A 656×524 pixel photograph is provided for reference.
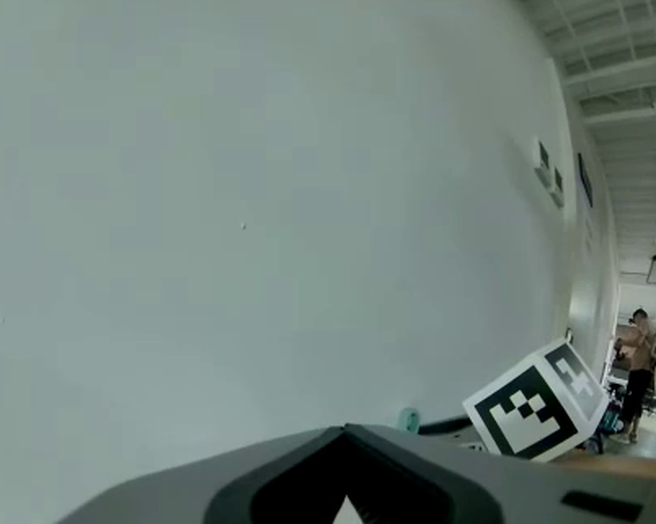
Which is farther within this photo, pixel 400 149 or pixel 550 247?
pixel 550 247

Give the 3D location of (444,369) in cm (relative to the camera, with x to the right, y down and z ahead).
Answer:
(14.3, 12.9, 26.1)

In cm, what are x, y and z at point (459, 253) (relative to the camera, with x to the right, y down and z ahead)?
(15.6, -1.3, 27.3)

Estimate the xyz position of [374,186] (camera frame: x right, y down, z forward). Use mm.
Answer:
(41, -68, 217)

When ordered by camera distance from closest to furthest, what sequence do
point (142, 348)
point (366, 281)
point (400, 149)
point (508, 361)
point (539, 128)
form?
point (142, 348) → point (366, 281) → point (400, 149) → point (508, 361) → point (539, 128)

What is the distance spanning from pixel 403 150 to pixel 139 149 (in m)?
0.221

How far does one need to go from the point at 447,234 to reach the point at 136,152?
0.948ft

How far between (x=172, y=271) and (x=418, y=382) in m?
0.254

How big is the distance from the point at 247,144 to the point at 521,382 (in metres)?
0.246

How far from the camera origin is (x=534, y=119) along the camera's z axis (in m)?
0.434

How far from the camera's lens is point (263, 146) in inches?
6.79

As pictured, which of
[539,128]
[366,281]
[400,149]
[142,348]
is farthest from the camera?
[539,128]

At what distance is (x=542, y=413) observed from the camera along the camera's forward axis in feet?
0.336

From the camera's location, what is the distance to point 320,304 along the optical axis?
0.189 m

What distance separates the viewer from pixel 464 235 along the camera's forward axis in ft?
0.911

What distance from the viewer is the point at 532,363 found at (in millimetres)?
119

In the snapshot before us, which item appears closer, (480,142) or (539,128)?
(480,142)

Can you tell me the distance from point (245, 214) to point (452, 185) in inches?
9.25

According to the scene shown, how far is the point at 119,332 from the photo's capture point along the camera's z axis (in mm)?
124

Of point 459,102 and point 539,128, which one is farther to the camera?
point 539,128

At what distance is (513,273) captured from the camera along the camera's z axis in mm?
346

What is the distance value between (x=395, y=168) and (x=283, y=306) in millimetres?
165

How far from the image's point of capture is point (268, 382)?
0.166 metres
